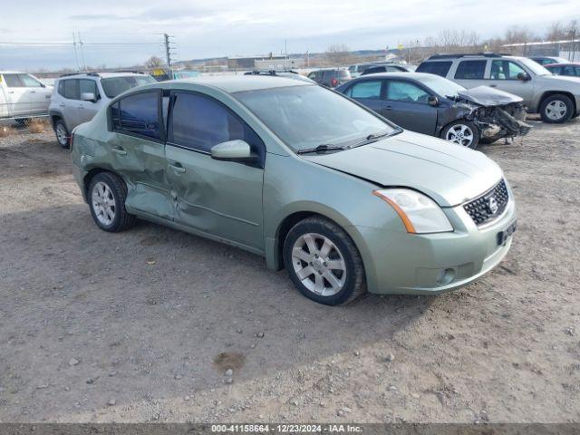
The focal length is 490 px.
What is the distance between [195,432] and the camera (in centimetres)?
267

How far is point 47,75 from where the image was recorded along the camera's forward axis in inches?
890

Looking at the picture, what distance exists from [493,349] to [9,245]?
16.4 ft

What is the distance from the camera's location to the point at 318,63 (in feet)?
217

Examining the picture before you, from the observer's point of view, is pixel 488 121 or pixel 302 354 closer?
pixel 302 354

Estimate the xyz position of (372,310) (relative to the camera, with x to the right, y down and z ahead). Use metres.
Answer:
(0.64, 0.72, 3.81)

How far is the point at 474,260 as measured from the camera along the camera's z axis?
345 cm

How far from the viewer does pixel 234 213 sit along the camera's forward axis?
166 inches

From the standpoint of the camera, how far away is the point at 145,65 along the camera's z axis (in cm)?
2734

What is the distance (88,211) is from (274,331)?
157 inches

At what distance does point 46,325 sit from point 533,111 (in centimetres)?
1308

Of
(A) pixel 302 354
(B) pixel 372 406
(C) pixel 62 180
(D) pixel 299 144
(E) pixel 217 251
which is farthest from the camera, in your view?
(C) pixel 62 180

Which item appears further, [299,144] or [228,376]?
[299,144]

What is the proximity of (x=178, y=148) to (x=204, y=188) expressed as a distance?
0.52m

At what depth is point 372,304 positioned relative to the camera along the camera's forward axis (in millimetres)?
3896

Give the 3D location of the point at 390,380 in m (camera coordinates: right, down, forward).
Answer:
(0.61, 1.00, 3.03)

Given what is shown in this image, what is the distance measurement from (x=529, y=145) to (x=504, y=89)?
3.40 metres

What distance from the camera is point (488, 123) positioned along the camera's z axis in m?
9.38

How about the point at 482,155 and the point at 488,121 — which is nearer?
the point at 482,155

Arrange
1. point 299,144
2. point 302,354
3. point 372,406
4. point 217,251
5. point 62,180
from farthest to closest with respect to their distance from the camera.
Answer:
point 62,180 → point 217,251 → point 299,144 → point 302,354 → point 372,406

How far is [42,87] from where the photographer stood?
1573 centimetres

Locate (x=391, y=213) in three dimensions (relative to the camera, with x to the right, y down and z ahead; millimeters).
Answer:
(691, -28, 3350)

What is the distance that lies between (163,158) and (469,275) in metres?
2.90
